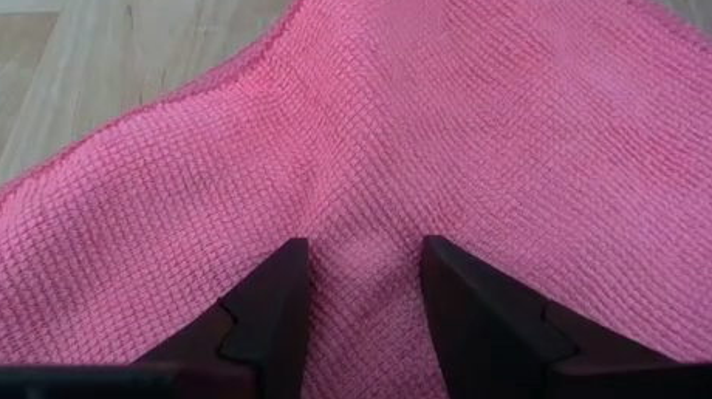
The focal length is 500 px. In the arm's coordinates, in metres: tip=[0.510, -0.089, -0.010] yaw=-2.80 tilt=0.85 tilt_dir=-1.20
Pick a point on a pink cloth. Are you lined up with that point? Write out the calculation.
Pink cloth: at (474, 99)
Going straight down, the gripper lands at: (367, 262)
Gap right in the picture ≈ 0.027 m
Gap up in the picture ≈ 0.038 m
Picture right, in the arm's axes = (cos(yaw), sin(yaw)) = (cos(-2.80), sin(-2.80)) = (-0.942, -0.335)
Picture up, in the arm's axes = (-sin(yaw), cos(yaw)) = (0.335, -0.942)
Move = gap right * picture right + gap up * picture up = 0.027 * (-0.942, -0.335) + 0.038 * (0.335, -0.942) = (-0.013, -0.045) m
New position = tip + move = (0.510, -0.089) + (-0.013, -0.045) = (0.497, -0.134) m
Distance to move = sqrt((-0.013)^2 + (-0.045)^2) = 0.047 m
Lined up (within 0.02 m)? 0.047 >= 0.02, so no
